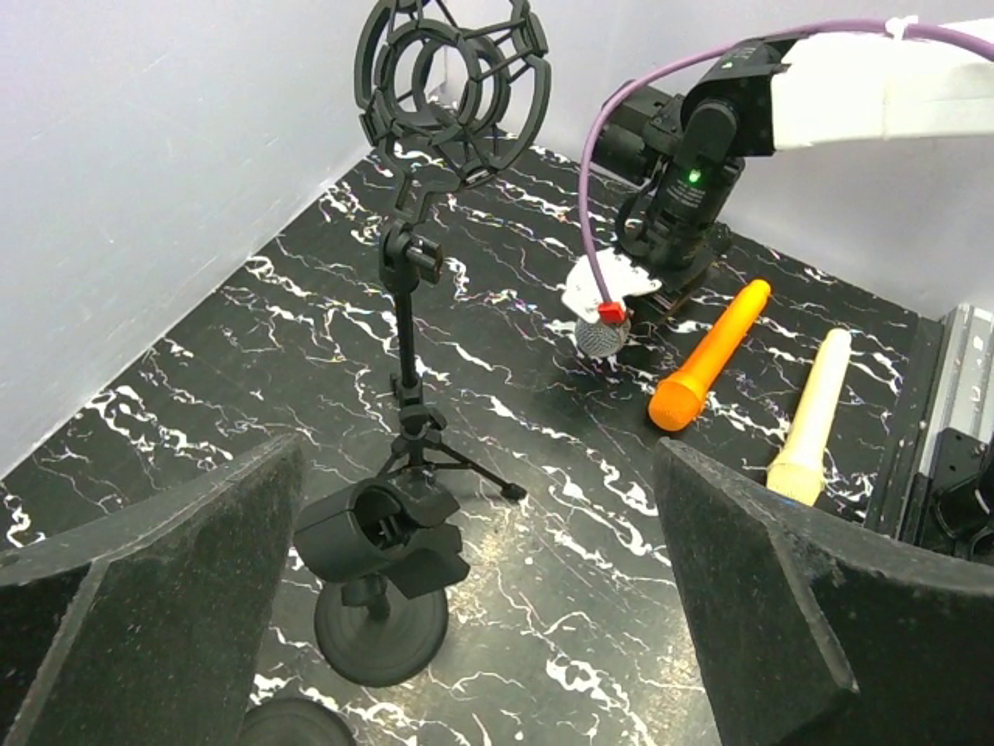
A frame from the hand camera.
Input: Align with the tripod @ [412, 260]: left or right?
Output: left
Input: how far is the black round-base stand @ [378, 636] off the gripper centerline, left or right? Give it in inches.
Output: left by 3.3 inches
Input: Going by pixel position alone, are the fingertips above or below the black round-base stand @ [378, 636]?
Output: above
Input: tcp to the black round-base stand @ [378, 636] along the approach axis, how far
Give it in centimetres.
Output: around 7.1 centimetres
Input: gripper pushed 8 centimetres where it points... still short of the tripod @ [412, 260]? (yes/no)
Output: yes
